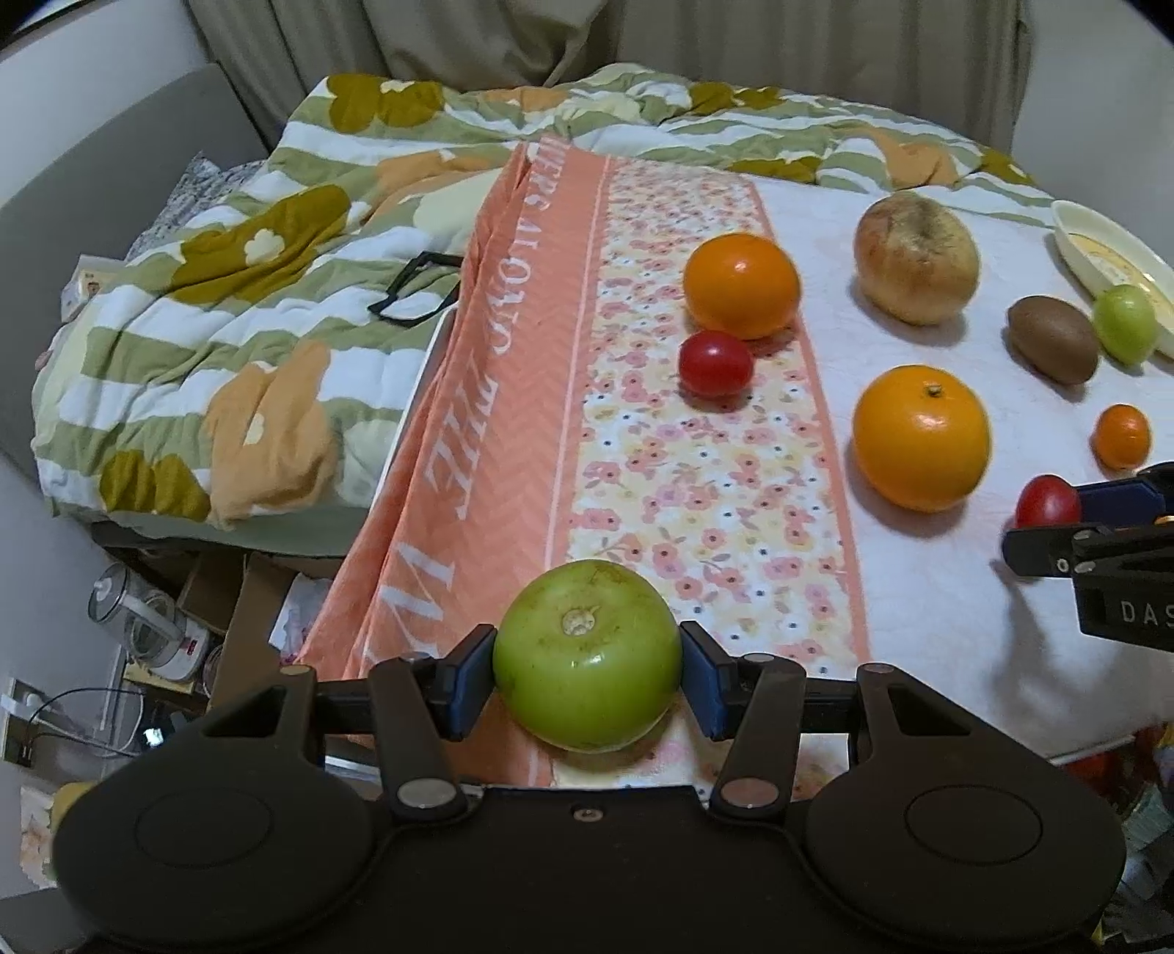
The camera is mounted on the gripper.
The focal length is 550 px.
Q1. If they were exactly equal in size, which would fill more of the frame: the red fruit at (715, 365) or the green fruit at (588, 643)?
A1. the green fruit

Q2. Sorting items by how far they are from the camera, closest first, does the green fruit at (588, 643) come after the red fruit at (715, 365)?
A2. no

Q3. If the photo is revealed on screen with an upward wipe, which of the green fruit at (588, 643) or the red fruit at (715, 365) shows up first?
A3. the green fruit

